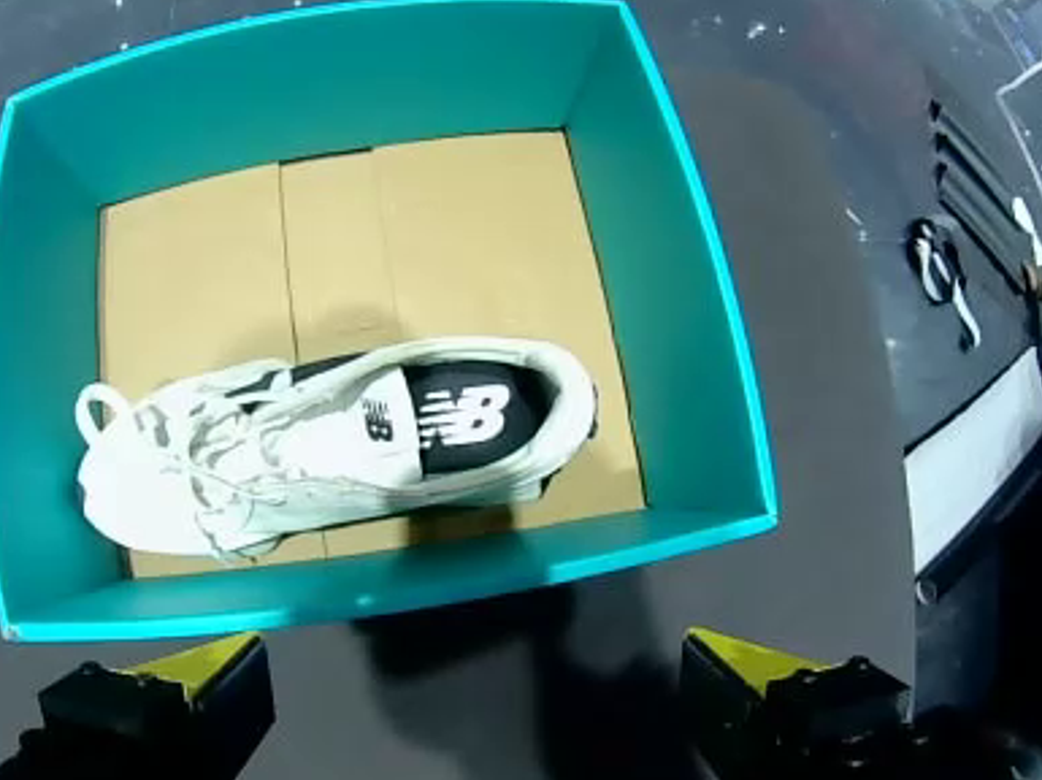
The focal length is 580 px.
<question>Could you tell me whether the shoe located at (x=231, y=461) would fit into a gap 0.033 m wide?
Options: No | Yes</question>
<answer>No</answer>
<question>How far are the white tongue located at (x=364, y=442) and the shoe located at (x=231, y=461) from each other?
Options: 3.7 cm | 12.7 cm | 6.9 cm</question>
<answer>6.9 cm</answer>
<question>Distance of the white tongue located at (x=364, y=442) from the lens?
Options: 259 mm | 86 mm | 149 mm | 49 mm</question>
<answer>259 mm</answer>
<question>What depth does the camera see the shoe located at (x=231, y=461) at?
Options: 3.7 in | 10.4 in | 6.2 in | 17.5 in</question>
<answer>10.4 in</answer>
